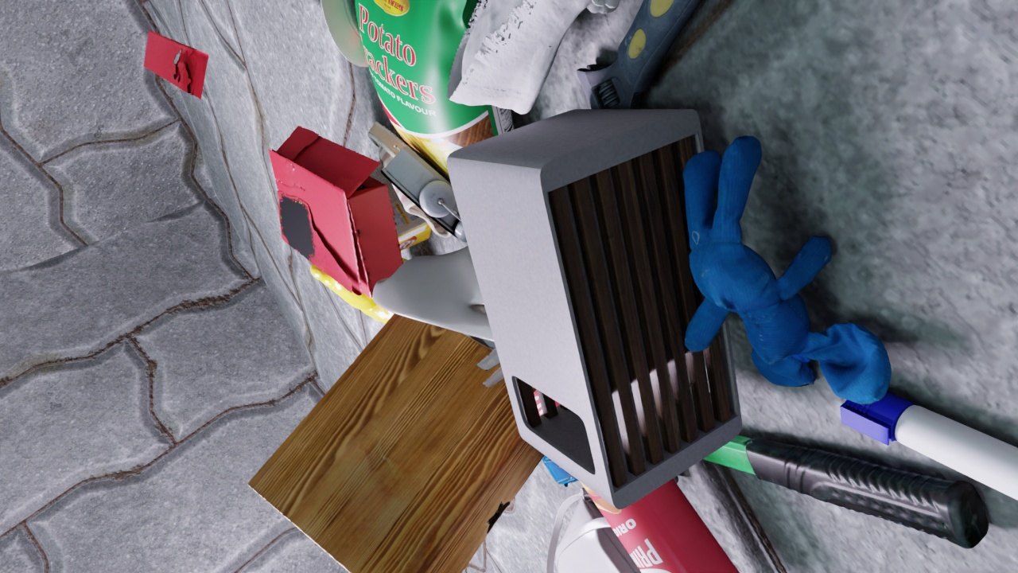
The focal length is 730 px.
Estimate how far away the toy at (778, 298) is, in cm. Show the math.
Edges: (736, 138), (869, 403)
True span ≈ 16.9 cm
Span in pixels = √((869 − 736)² + (403 − 138)²) = 297 px
Depth = focal length × true span ÷ span in pixels = 730 × 16.9 ÷ 297 = 41.5 cm
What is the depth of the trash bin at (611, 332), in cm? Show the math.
Edges: (561, 113), (657, 488)
True span ≈ 26.0 cm
Span in pixels = √((657 − 561)² + (488 − 113)²) = 387 px
Depth = focal length × true span ÷ span in pixels = 730 × 26.0 ÷ 387 = 49.0 cm
